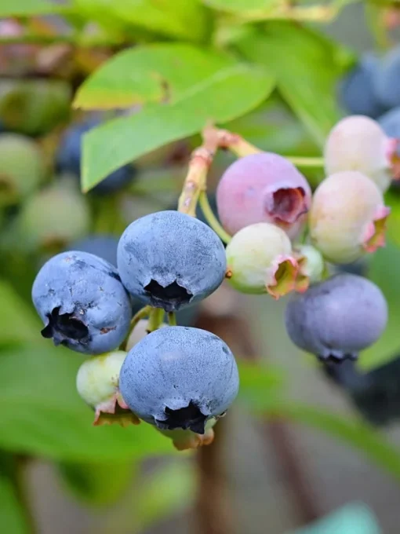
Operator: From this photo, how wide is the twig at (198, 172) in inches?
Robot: Measured across, the twig at (198, 172) comes to 0.1 inches.
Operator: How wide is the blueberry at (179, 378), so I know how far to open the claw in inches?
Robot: To grasp the blueberry at (179, 378), the gripper must open about 0.6 inches.
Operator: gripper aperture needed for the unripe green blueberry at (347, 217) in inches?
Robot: To fit around the unripe green blueberry at (347, 217), the fingers should spread 0.4 inches.
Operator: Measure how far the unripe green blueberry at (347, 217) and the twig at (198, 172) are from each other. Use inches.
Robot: Going straight from the unripe green blueberry at (347, 217) to the twig at (198, 172) covers 0.9 inches.
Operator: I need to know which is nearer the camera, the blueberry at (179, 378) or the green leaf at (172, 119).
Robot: Of the blueberry at (179, 378) and the green leaf at (172, 119), nearest the camera position is the blueberry.
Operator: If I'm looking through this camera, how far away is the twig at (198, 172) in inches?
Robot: The depth of the twig at (198, 172) is 5.4 inches.
